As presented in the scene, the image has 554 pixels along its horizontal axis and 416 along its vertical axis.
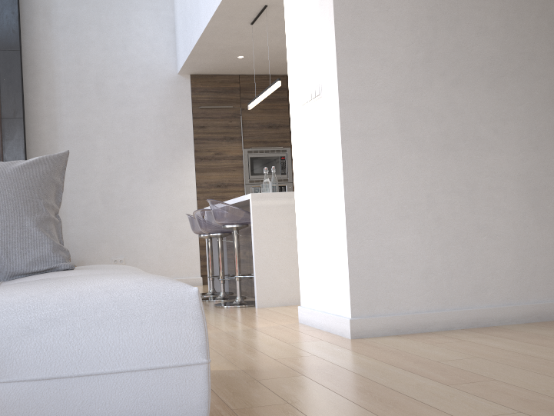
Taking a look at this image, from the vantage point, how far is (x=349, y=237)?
3.35 m

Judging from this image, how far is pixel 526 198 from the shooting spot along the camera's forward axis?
3654mm

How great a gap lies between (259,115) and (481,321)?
205 inches

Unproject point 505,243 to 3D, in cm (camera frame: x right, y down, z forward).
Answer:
(118, 18, 360)

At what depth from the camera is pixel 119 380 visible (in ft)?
4.80

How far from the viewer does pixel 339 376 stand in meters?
2.45

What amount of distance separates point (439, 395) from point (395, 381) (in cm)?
25

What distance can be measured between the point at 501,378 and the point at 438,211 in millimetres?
1316

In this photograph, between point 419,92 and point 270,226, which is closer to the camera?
point 419,92

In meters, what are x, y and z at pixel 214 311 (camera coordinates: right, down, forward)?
(-0.45, 0.75, 4.89)

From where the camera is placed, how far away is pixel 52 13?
301 inches

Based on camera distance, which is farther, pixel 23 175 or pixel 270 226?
pixel 270 226

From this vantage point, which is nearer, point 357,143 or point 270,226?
point 357,143

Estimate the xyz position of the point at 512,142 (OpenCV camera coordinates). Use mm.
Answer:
(1225, -339, 3648)

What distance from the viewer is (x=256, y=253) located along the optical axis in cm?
503

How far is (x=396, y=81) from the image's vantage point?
3475 millimetres

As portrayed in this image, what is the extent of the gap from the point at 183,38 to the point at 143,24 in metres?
0.71

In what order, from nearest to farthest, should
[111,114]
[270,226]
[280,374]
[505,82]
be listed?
[280,374], [505,82], [270,226], [111,114]

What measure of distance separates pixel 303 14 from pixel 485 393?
2.41 meters

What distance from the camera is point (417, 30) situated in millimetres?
3525

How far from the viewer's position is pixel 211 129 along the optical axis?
26.6 feet

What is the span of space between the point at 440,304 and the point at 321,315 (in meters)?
0.62

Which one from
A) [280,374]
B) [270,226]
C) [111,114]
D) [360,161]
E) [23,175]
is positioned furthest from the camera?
[111,114]
